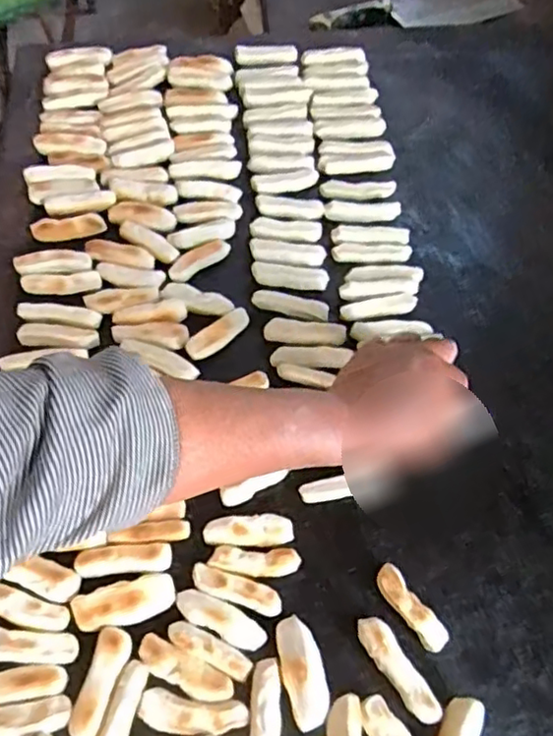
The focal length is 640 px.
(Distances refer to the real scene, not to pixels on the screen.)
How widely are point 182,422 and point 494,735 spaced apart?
11.74 inches

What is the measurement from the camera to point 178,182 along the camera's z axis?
65.5 centimetres

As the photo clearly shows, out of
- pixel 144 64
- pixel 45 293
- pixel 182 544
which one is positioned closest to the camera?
pixel 182 544

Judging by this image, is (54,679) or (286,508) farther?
(286,508)

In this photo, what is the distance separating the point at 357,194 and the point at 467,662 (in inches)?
17.42

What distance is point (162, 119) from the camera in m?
0.71

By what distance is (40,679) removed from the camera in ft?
1.31

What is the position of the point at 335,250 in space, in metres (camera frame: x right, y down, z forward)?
(0.055, -0.112, 0.620)

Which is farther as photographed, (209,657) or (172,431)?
(209,657)

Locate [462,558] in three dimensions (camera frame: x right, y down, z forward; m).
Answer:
(0.136, 0.140, 0.475)

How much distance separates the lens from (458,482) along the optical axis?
500mm

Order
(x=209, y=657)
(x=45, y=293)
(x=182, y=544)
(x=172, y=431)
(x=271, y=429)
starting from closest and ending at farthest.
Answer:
(x=172, y=431) → (x=271, y=429) → (x=209, y=657) → (x=182, y=544) → (x=45, y=293)

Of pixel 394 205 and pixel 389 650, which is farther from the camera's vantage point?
pixel 394 205

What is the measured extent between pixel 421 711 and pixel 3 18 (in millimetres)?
1646

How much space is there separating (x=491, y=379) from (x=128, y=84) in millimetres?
529

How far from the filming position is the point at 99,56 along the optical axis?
0.76 m

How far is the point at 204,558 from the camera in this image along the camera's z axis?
0.46 meters

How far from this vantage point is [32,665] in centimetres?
40.6

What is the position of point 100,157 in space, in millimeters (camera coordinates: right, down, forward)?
(-186, -221, 675)

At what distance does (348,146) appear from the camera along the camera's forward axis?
0.70 metres

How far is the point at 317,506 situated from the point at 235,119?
45.3 centimetres

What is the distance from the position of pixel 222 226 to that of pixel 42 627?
39.1 cm

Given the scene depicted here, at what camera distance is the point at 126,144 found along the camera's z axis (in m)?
0.69
